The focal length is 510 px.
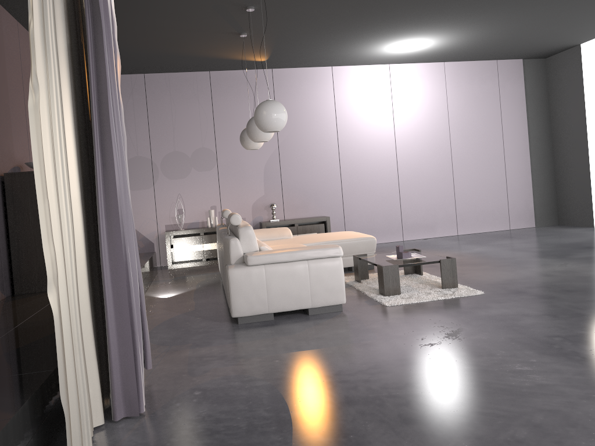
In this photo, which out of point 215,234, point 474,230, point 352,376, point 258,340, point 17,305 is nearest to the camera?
point 352,376

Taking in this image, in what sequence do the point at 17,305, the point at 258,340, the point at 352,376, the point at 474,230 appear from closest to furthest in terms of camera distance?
1. the point at 352,376
2. the point at 258,340
3. the point at 17,305
4. the point at 474,230

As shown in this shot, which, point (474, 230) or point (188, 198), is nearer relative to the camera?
point (188, 198)

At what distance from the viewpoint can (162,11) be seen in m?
5.40

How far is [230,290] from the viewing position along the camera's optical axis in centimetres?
400

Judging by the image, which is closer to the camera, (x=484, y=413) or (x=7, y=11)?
(x=484, y=413)

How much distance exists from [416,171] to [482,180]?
1.24m

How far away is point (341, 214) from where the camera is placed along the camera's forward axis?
28.0ft

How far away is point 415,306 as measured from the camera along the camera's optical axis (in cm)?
413

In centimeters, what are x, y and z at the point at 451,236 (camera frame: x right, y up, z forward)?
(266, -67, 890)

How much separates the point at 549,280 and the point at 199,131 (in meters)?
5.45

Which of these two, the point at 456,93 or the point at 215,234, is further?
the point at 456,93

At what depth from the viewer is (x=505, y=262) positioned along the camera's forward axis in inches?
229

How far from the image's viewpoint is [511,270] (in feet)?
17.5

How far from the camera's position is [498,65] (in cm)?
905

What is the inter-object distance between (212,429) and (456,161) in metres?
7.53

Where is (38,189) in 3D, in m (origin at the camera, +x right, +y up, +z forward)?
(-0.96, 0.03, 1.91)

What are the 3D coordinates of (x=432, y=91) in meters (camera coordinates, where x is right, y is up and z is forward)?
(2.31, 1.82, 8.82)

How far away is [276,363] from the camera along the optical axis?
305cm

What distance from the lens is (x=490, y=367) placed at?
2701 millimetres

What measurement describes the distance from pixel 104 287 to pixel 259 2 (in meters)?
3.90

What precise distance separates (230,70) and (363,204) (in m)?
3.07

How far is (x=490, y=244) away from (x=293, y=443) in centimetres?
603
